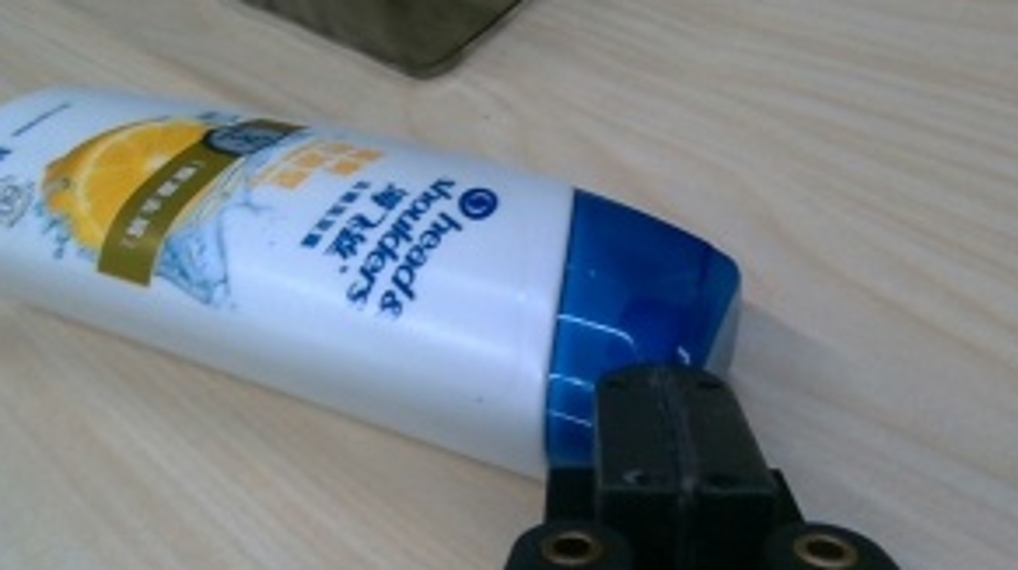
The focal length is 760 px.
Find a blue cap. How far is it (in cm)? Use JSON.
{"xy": [648, 291], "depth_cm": 11.0}
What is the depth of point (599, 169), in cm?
18.2
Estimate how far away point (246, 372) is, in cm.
14.7
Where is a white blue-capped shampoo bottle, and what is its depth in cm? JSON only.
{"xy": [397, 278], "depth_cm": 12.7}
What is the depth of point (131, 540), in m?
0.144
